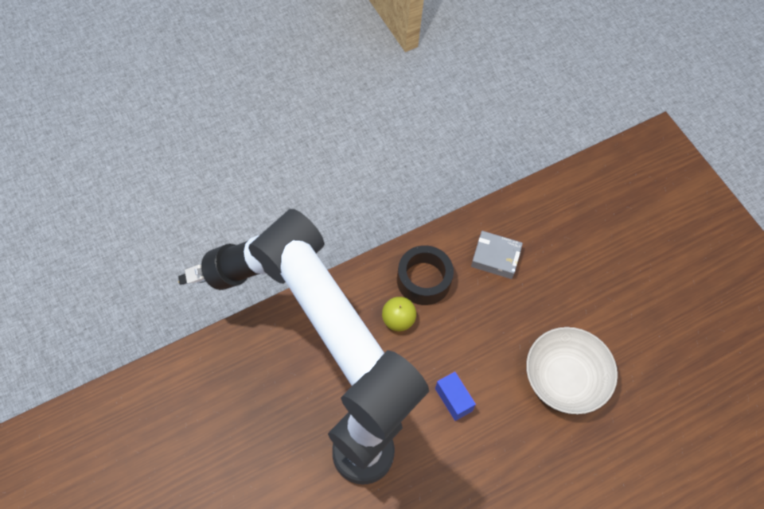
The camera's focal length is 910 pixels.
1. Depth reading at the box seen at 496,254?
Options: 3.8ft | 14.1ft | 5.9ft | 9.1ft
5.9ft
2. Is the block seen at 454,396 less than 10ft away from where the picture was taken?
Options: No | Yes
Yes
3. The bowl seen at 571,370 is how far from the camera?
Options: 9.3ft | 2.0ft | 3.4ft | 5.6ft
5.6ft
